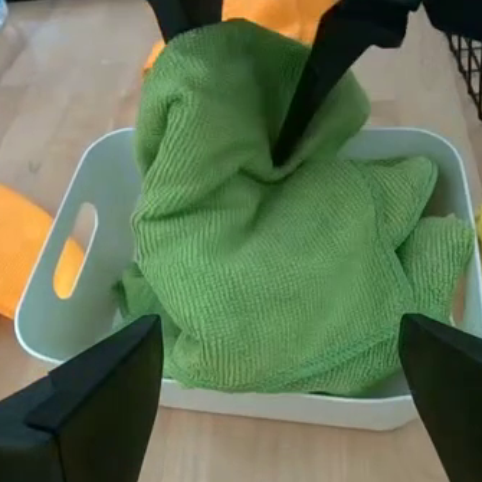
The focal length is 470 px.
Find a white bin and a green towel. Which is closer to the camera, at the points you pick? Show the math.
White bin: at (53, 310), depth ≈ 23.7 cm
Green towel: at (268, 258), depth ≈ 19.2 cm
Depths: 19.2 < 23.7
Answer: green towel
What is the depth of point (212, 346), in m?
0.177
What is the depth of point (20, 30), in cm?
51.0
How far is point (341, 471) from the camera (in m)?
0.232
